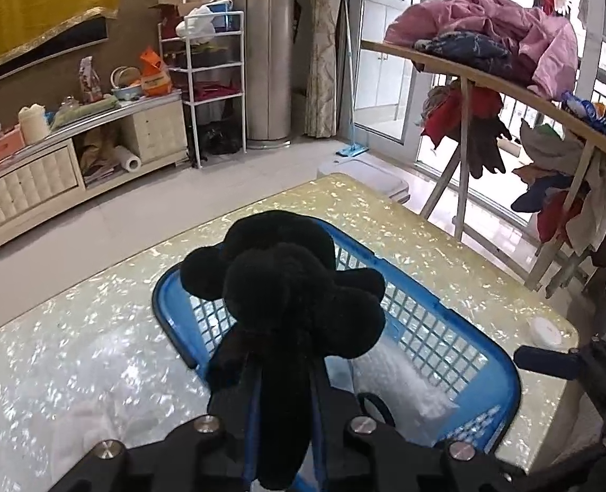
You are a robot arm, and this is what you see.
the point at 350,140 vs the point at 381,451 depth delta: 6.2ft
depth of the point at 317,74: 5.6ft
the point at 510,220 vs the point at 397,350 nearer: the point at 397,350
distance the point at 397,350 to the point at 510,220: 5.3ft
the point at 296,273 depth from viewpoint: 0.3ft
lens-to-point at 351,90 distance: 5.8ft
